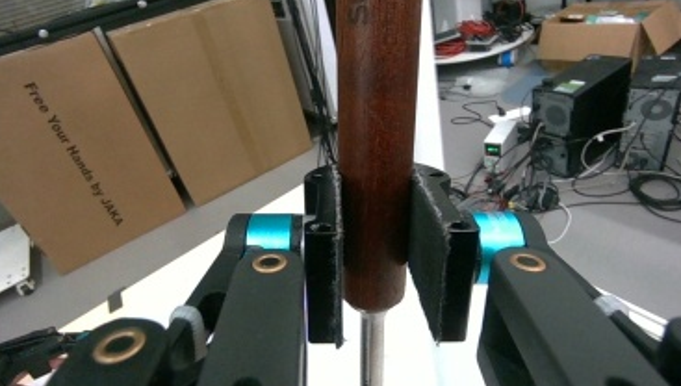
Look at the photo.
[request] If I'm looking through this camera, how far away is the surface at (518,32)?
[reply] 2.72 m
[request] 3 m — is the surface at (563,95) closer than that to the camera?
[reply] yep
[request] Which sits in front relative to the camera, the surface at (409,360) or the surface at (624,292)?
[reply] the surface at (409,360)
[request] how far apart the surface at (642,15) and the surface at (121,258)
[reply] 2.90 m
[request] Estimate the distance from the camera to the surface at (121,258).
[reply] 2.01 m
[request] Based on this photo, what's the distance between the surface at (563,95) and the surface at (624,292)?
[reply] 0.68 m
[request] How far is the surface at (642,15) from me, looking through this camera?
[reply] 2.02 m
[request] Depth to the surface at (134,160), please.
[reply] 1.98 m
